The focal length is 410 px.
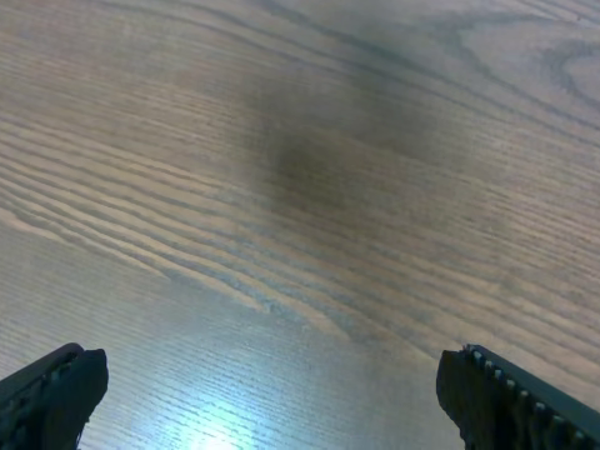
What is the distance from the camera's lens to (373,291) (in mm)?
293

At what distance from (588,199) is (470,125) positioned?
10.0 cm

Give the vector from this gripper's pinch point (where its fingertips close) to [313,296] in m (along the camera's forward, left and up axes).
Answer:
(0.196, -0.016, -0.017)

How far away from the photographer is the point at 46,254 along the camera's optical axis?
288mm

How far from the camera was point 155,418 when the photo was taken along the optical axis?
0.892ft

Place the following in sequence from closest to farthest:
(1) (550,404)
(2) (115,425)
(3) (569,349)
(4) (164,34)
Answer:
(1) (550,404) < (2) (115,425) < (3) (569,349) < (4) (164,34)

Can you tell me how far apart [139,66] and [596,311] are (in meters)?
0.387

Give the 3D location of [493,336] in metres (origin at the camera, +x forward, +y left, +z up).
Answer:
(0.291, -0.134, -0.078)

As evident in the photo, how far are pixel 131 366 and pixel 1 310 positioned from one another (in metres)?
0.106

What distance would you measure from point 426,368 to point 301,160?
0.565 feet

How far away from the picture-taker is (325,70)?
32.2 cm

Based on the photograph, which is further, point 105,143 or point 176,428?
point 105,143

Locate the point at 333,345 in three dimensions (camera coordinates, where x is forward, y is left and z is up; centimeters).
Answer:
(28.5, -2.2, -8.4)

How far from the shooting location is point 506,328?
292 mm

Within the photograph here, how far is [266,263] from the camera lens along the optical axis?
29.3cm

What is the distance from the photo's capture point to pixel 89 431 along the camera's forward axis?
0.881 feet

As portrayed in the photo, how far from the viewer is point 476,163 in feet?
1.026

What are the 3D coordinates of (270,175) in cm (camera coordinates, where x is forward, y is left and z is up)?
(30.5, 2.3, 3.7)

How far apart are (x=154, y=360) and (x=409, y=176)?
228 mm

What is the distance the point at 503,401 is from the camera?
0.078 metres

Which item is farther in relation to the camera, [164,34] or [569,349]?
[164,34]

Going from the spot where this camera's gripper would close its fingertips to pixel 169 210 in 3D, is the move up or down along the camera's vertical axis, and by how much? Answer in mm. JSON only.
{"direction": "up", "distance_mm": 45}

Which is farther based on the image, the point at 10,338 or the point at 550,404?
the point at 10,338

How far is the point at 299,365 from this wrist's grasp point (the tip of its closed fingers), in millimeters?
198

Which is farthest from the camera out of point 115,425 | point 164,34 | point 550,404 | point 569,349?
point 164,34

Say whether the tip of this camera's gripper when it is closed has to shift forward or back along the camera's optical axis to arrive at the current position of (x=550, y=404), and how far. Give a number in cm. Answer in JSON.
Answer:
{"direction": "back", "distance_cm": 2.7}

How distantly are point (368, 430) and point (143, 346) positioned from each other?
16.5 cm
